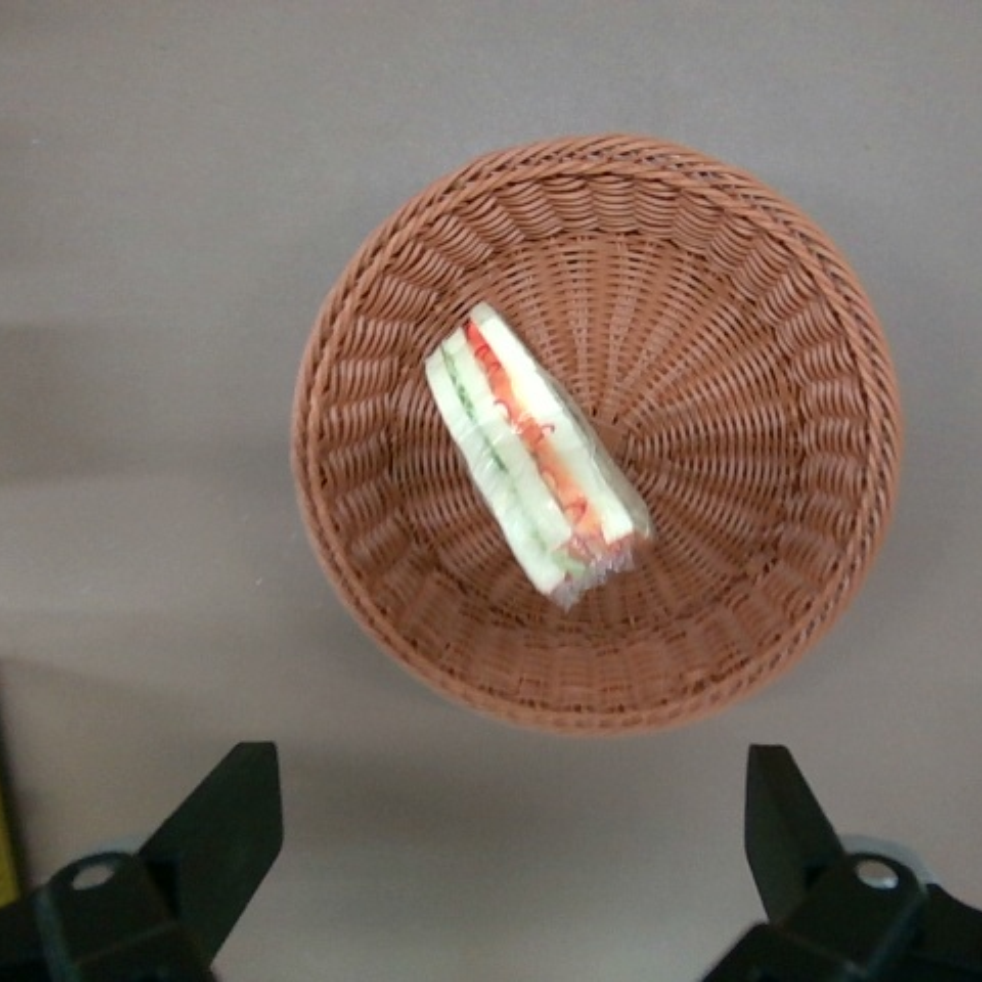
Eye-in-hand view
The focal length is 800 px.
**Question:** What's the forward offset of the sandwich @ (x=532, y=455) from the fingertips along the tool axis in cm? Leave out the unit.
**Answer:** 18.6

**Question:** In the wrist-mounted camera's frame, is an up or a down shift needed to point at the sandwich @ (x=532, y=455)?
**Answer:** up

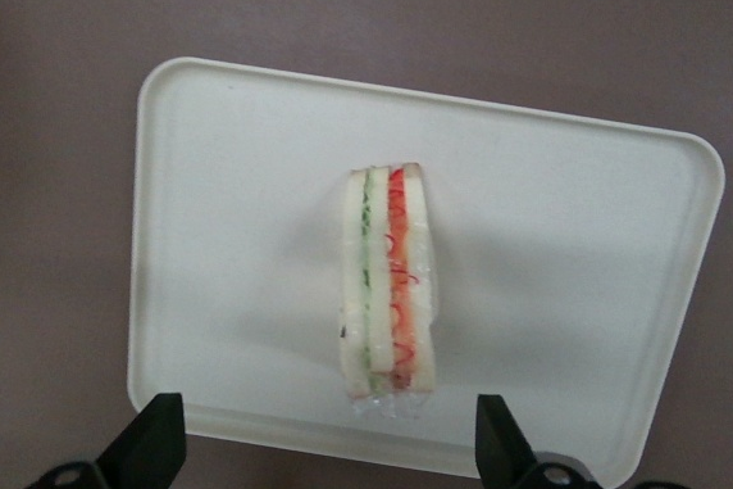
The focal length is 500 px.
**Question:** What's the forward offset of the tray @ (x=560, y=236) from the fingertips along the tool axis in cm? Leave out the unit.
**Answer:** 17.7

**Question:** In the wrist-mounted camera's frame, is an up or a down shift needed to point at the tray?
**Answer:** up

